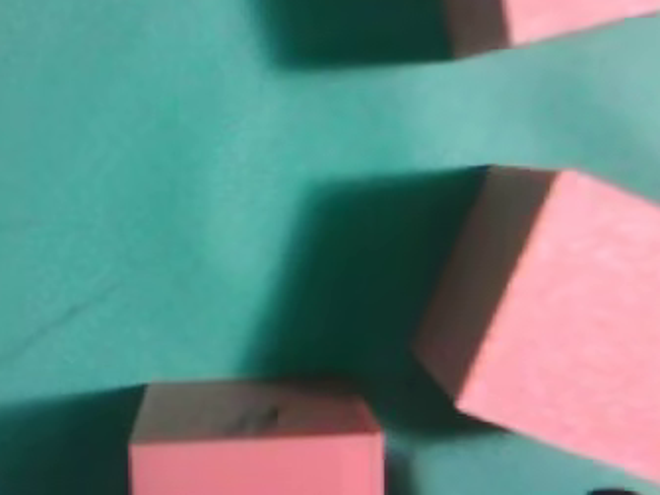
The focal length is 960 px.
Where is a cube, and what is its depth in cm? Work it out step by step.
Position in the image: (595, 322)
Opposite edges: (548, 442), (646, 201)
Apparent span = √((646 - 548)² + (442 - 201)²) = 260 px
Real span ≈ 3.1 cm
Distance from the camera = focal length · real span / apparent span = 960 · 3.1 / 260 = 11.4 cm
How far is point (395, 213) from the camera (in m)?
0.141
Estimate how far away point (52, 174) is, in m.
0.137
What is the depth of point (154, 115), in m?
0.137
